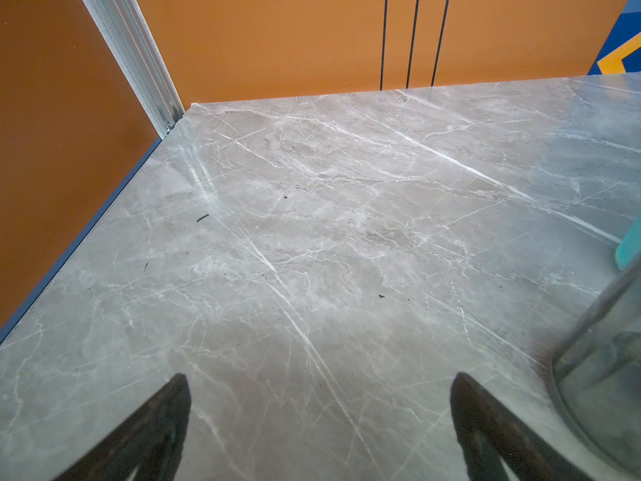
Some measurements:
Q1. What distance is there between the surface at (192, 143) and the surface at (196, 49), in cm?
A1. 15.0

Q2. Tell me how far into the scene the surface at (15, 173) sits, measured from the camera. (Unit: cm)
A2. 24.2

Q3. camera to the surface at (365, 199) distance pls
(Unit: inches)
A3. 9.6

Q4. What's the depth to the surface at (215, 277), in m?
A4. 0.208

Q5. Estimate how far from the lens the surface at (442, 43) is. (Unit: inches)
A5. 13.9

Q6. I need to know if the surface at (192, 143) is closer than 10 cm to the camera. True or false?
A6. false

